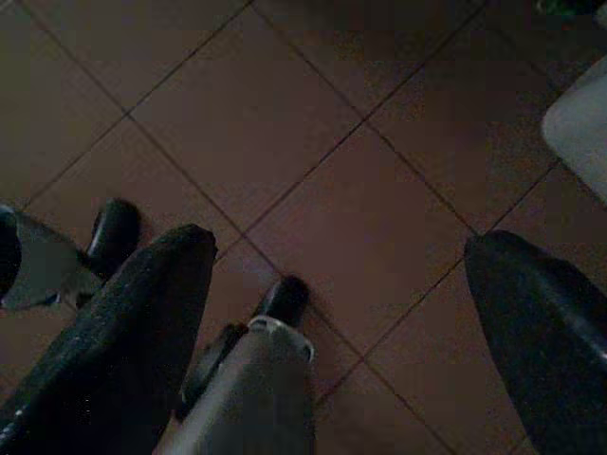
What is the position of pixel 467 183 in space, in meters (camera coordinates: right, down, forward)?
(0.270, -0.061, 0.637)

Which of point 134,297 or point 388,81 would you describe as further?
point 388,81

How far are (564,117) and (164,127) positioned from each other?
642mm

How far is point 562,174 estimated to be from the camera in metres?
0.63

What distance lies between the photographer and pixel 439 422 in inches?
25.19

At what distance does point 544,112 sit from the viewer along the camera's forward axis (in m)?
0.63

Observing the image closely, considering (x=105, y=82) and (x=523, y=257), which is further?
(x=105, y=82)

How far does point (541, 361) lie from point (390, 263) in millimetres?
586

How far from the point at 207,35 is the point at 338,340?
0.56 m

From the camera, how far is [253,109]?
0.65 metres

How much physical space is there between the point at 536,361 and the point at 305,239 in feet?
1.90

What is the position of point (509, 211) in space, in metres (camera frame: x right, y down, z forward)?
(0.339, -0.014, 0.632)

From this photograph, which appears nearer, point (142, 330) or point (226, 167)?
point (142, 330)

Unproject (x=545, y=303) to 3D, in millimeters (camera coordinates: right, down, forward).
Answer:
(42, 15, 67)

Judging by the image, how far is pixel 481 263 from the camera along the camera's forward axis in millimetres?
90

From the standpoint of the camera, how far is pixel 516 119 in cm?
63.6

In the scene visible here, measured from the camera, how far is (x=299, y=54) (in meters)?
0.65

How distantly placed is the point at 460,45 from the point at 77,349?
2.380ft

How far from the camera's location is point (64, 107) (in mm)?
657

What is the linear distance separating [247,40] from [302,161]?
0.735 feet

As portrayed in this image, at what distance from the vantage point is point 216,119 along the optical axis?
2.132ft
